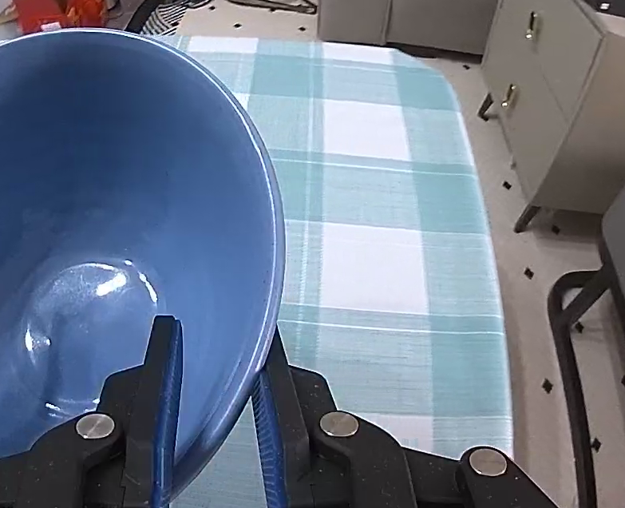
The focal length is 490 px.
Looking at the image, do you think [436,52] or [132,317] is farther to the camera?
[436,52]

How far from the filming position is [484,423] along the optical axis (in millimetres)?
298

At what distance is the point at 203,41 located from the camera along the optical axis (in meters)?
0.515

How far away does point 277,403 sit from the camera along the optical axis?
8.7cm

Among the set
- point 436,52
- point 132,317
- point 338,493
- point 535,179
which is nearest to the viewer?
point 338,493

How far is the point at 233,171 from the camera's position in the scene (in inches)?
5.36

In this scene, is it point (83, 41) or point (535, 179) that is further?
point (535, 179)

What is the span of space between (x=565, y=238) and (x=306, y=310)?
86.4 centimetres

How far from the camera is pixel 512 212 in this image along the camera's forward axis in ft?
3.311

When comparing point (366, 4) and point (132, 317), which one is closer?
point (132, 317)

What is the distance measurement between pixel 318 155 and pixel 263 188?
308 mm

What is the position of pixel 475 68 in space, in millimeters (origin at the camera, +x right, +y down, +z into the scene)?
(497, -521, 1309)

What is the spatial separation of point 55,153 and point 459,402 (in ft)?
0.912

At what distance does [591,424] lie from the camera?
2.450ft

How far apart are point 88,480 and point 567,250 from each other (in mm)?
1079

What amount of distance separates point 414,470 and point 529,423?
0.806 metres

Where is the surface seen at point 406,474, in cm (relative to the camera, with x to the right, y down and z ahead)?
(1.6, 3.4, 7.0)

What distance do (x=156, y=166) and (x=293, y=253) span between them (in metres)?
0.204

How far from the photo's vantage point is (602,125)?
2.260ft

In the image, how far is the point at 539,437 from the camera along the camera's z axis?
0.737 meters

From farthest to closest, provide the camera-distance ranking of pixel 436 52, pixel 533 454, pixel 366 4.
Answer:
pixel 436 52
pixel 366 4
pixel 533 454

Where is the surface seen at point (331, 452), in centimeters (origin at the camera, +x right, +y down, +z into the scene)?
(0.4, 3.3, 7.7)

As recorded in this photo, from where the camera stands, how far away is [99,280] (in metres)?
0.182
